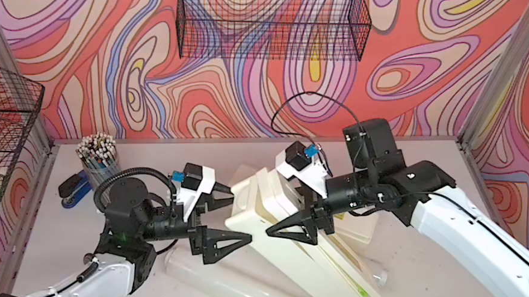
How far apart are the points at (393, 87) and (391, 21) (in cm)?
18.8
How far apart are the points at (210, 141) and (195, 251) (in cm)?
59.6
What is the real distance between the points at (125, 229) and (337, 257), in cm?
34.7
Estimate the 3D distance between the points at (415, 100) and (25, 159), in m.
1.046
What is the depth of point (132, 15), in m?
0.989
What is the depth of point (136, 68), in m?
1.092
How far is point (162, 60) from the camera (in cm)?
108.1
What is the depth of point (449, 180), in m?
0.572
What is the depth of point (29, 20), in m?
0.986
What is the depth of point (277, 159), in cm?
66.0
